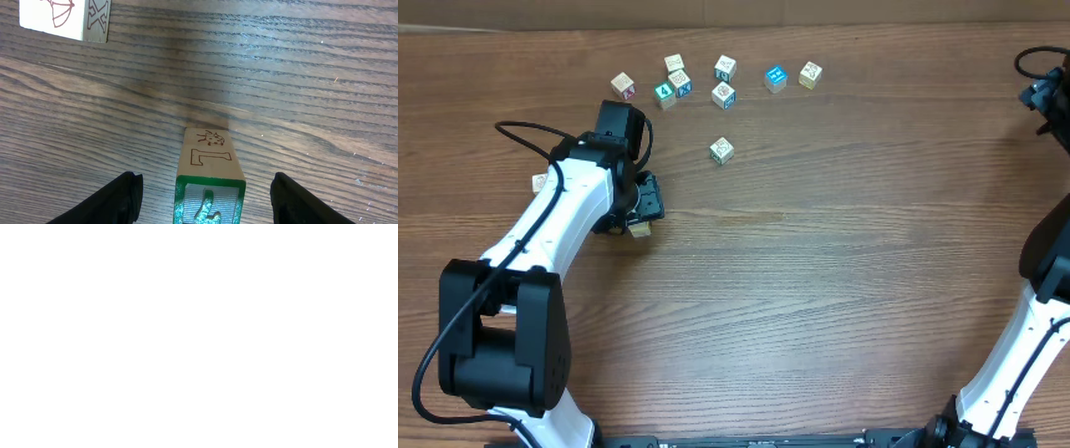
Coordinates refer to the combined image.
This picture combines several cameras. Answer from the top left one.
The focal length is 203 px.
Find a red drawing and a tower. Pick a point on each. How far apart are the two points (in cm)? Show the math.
Red drawing: at (65, 19), depth ≈ 9.4 cm
Tower: at (208, 164), depth ≈ 9.4 cm
Difference across the image ≈ 9.5 cm
Depth difference = 9.4 − 9.4 = 0.0 cm
Distance = √(difference across the image² + depth difference²) = √(9.5² + 0.0²) = 9.5 cm
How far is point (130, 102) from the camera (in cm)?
13.5
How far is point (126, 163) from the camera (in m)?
0.15
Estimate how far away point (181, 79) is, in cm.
13.1
